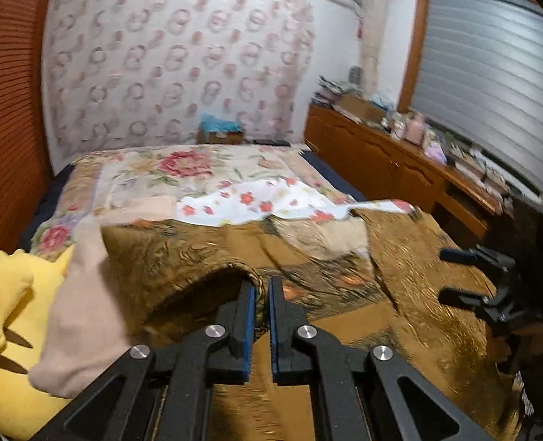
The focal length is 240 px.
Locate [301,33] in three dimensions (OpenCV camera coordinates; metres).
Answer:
(0.284, -1.643, 1.682)

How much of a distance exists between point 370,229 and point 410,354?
234mm

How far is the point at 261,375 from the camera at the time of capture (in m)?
0.178

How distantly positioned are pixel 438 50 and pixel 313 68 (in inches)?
46.30

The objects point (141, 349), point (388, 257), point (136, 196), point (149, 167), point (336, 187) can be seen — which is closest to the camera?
point (141, 349)

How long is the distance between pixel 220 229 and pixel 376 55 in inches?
89.58

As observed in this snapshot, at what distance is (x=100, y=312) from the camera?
0.583 feet

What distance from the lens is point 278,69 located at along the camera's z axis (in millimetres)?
1821

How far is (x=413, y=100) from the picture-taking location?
5.341ft

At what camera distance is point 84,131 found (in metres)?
1.442

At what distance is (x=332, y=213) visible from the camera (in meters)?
0.438

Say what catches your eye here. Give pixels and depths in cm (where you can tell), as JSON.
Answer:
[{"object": "yellow plush toy", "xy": [3, 315]}, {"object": "golden-brown patterned garment", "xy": [419, 276], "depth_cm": 32.7}, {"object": "cluttered wooden dresser", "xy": [387, 157], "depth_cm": 147.8}, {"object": "flowered bedspread", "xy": [174, 169], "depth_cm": 106.8}, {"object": "white floral cloth", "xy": [253, 200], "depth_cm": 86.3}, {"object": "beige cloth", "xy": [82, 315], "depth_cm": 16.8}]

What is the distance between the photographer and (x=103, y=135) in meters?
1.544

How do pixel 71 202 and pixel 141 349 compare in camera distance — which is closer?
pixel 141 349

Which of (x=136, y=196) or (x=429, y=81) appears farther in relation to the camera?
(x=429, y=81)

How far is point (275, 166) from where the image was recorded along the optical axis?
4.174 feet

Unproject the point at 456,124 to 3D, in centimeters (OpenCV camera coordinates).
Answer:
(138.3, -72.3, 133.4)

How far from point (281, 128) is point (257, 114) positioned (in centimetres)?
28.3
